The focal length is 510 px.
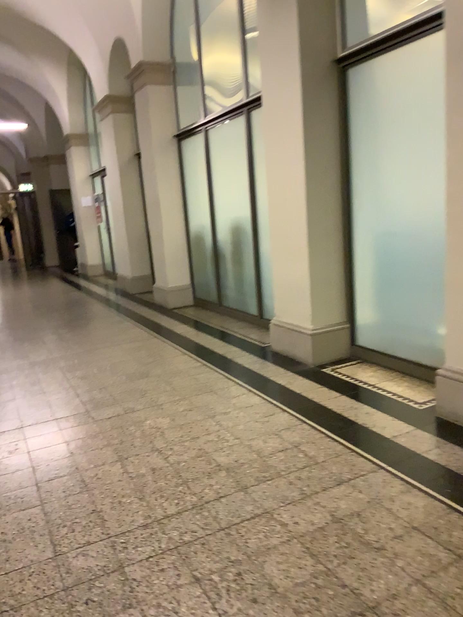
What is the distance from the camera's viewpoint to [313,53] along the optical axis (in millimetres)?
3607

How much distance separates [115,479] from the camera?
7.85 feet

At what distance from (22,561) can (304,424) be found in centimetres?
155

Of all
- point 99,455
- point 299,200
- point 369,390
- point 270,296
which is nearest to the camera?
point 99,455

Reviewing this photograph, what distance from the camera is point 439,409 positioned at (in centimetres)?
278

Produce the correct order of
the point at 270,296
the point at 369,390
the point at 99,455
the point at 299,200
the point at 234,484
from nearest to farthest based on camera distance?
the point at 234,484, the point at 99,455, the point at 369,390, the point at 299,200, the point at 270,296

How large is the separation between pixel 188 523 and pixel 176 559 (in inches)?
8.4

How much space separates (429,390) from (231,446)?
1.33m

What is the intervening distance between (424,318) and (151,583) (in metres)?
2.30

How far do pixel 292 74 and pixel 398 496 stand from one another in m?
2.83

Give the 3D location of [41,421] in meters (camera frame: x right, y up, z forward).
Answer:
(-1.16, -0.74, 3.15)

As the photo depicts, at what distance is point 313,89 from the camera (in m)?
3.66

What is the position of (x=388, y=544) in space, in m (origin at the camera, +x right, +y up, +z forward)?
(0.56, -0.86, 1.81)

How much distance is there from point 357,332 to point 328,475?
1.96 m

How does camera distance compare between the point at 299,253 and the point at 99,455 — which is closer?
the point at 99,455

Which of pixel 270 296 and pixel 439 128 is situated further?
pixel 270 296

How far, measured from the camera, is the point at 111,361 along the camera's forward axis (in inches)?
171

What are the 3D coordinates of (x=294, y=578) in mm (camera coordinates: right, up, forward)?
(209, -910, 1681)

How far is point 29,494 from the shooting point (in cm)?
233

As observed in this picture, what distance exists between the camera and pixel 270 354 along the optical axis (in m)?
4.25

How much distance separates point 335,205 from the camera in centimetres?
390

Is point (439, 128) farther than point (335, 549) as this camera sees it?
Yes

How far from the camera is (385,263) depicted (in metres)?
3.57
